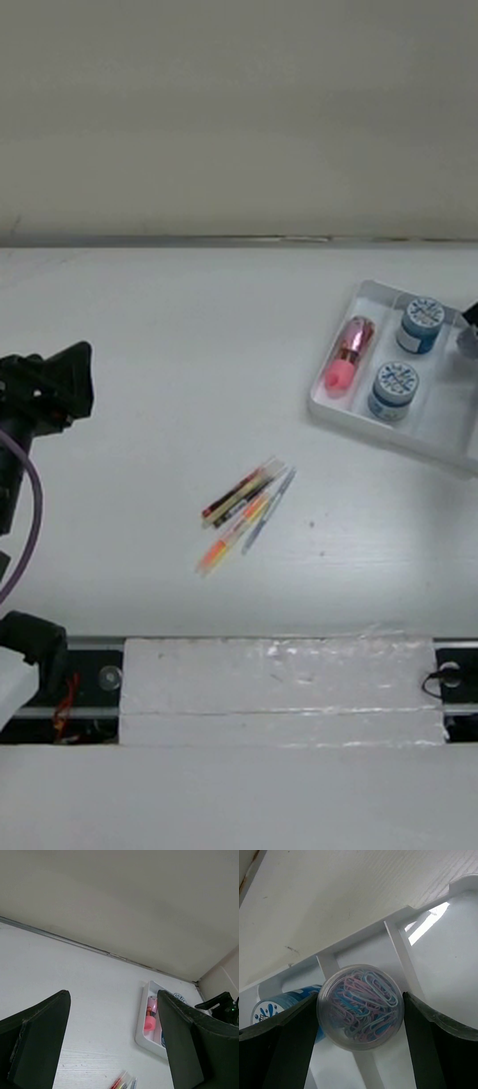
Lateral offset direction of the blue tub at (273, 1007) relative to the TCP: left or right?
Left for the blue tub at (273, 1007).

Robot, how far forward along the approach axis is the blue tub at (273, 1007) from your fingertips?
Close to 0.9 cm.

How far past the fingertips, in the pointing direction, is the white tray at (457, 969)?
About 3.3 cm.

